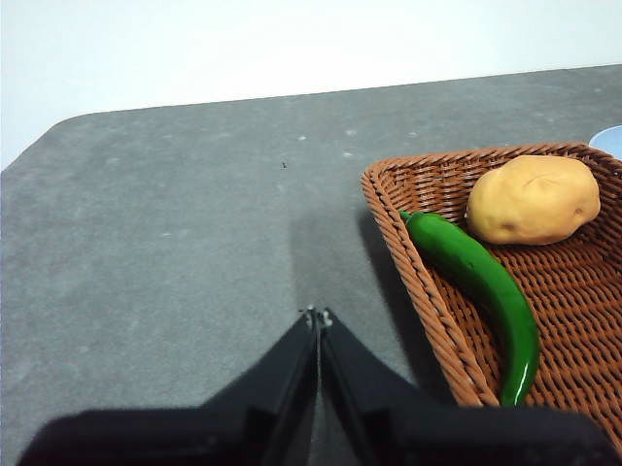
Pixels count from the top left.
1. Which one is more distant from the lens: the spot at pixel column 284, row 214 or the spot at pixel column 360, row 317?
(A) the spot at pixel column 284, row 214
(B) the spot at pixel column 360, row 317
(A)
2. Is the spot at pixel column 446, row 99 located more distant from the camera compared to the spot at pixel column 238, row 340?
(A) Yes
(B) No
(A)
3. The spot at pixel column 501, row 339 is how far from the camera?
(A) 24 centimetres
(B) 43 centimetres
(A)
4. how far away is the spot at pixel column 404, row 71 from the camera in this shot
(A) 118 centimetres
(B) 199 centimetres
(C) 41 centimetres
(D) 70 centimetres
(D)
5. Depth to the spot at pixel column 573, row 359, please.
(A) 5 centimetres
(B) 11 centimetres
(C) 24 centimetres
(C)
